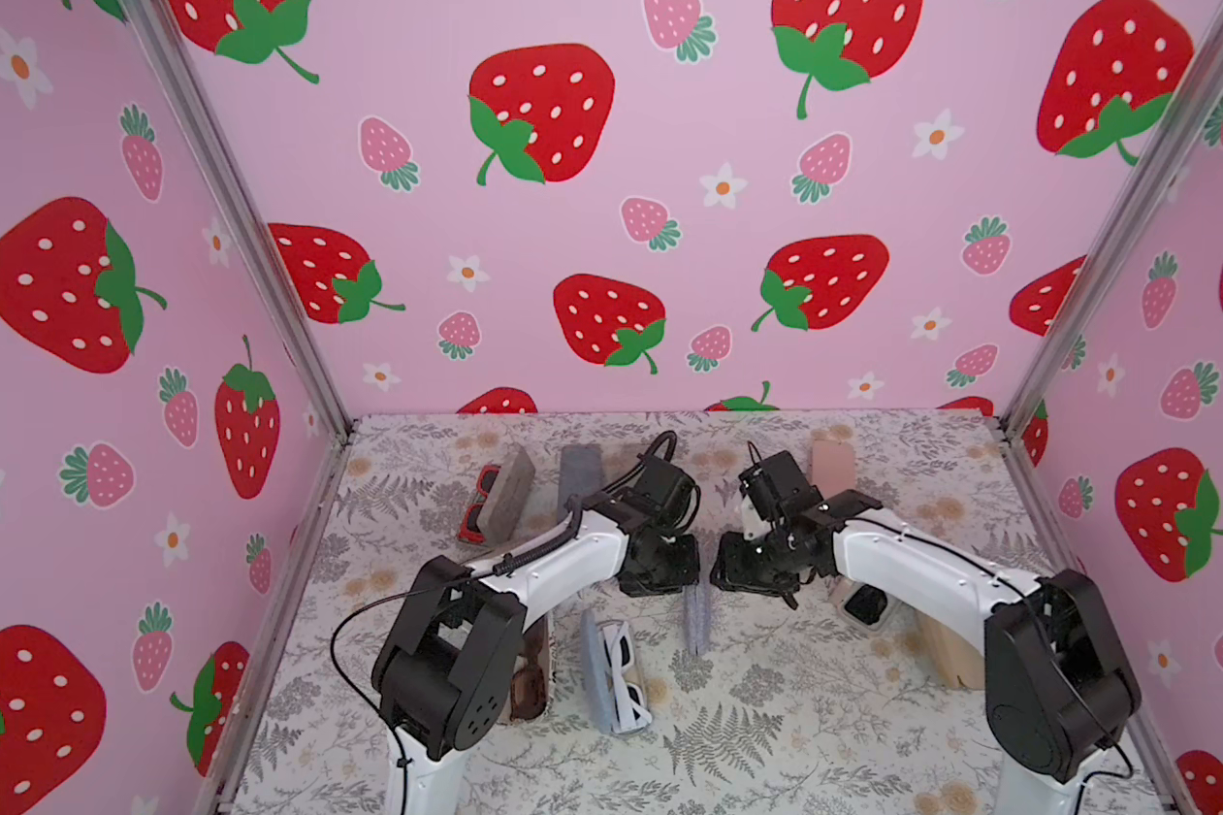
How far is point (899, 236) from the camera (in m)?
1.017
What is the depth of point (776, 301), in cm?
108.9
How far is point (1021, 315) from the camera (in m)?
1.092
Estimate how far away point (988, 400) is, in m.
1.246
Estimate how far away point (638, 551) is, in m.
0.722
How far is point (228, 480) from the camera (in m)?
0.959
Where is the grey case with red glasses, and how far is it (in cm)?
(502, 496), 104.4 cm
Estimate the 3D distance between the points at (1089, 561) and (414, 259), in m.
1.121
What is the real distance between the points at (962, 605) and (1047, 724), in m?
0.097
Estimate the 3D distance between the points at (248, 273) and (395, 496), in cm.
37.9
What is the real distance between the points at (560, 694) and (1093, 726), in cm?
60.5
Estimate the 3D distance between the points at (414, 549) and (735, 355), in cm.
59.9
